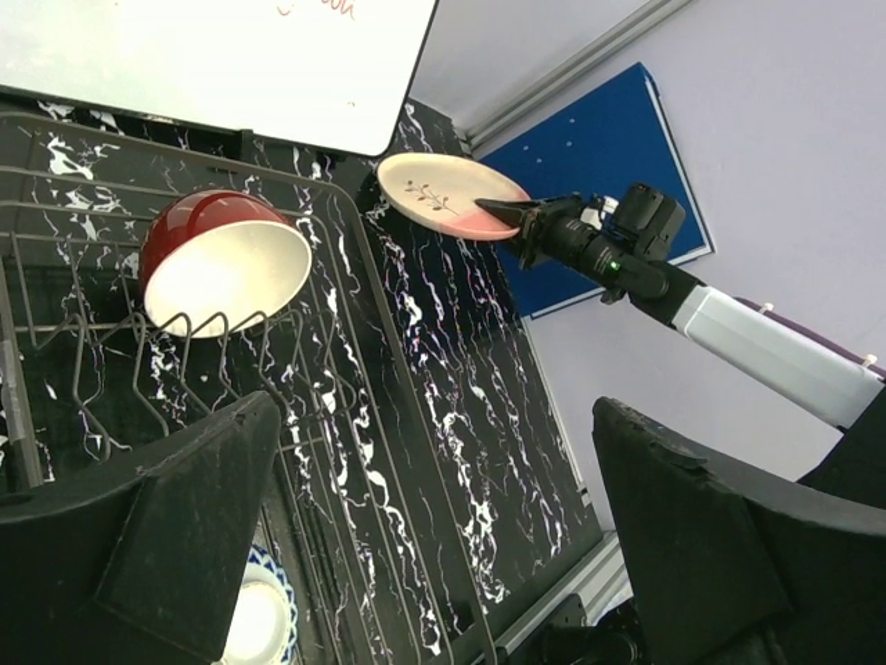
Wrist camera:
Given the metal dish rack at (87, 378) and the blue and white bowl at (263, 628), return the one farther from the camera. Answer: The metal dish rack
